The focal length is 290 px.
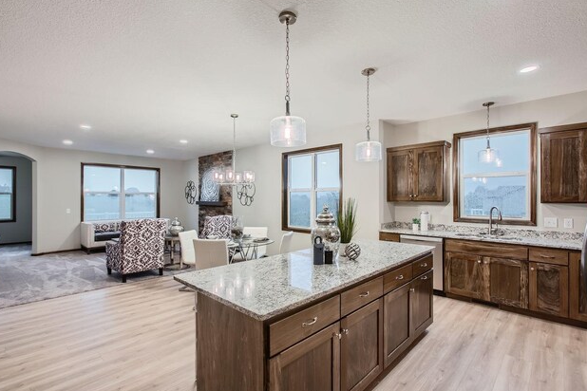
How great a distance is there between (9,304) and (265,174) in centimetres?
463

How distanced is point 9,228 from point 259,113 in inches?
358

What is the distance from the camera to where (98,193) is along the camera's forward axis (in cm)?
811

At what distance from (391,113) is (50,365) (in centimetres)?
483

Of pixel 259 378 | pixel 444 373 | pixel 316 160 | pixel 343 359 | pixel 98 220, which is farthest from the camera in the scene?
pixel 98 220

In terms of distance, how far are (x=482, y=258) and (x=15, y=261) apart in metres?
8.88

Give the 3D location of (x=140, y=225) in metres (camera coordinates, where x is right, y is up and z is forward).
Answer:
(-2.65, -0.52, 5.01)

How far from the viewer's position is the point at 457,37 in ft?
7.56

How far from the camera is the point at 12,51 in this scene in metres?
2.47

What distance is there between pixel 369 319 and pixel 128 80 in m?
3.28

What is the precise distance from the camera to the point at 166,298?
13.5ft

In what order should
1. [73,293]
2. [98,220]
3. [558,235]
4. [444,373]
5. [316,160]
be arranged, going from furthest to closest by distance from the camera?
[98,220], [316,160], [73,293], [558,235], [444,373]

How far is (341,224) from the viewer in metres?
2.55

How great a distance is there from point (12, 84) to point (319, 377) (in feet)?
13.9

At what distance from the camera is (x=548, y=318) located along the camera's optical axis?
3.35m

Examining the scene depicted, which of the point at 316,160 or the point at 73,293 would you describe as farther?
the point at 316,160

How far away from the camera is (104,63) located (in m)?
2.70

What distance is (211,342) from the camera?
66.2 inches

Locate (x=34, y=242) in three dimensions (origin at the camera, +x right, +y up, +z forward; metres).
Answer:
(-6.25, -1.14, 6.98)

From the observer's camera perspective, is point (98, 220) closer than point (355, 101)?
No

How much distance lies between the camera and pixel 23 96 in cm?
354

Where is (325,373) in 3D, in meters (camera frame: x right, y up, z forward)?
(0.18, -1.02, 1.66)

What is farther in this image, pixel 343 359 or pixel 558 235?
pixel 558 235
